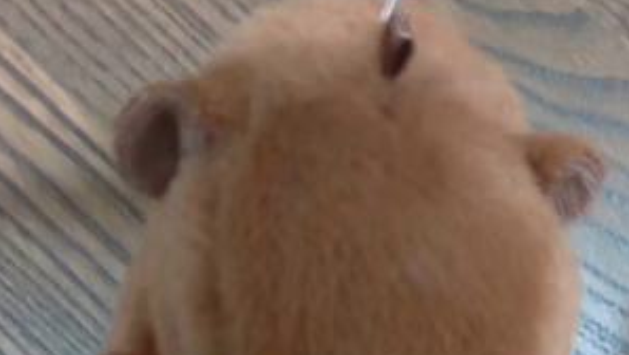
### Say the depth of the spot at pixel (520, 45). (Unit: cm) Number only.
19.9

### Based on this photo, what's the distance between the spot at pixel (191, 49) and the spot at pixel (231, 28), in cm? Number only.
1.3

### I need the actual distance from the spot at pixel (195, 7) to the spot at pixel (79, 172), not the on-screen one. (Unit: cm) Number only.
5.5

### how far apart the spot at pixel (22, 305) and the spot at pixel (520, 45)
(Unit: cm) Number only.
15.3

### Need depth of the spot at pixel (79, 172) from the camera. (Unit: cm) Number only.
18.4

